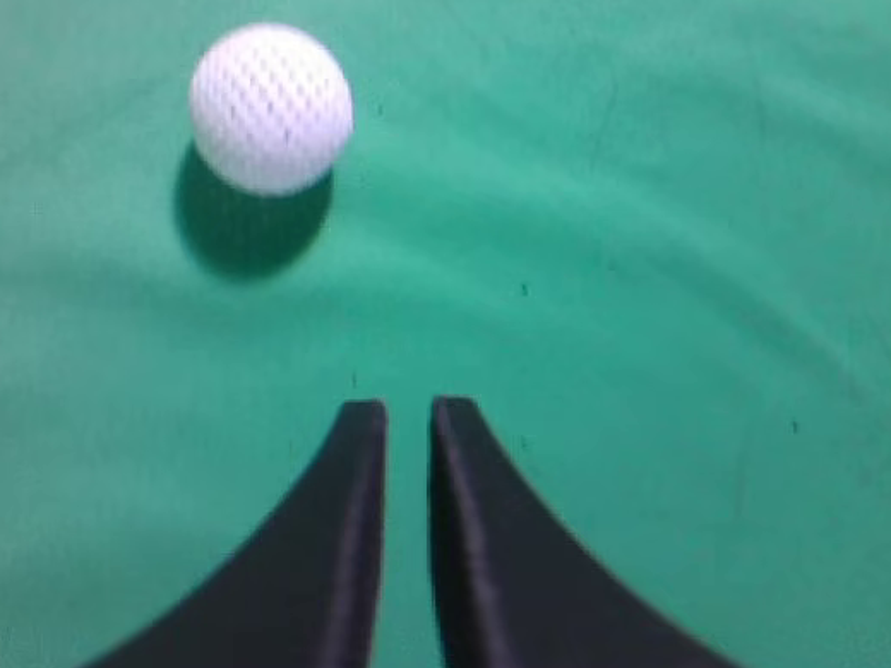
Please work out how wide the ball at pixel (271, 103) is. 3.8 cm, roughly.
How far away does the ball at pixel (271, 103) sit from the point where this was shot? The ball at pixel (271, 103) sits about 19.0 cm away.
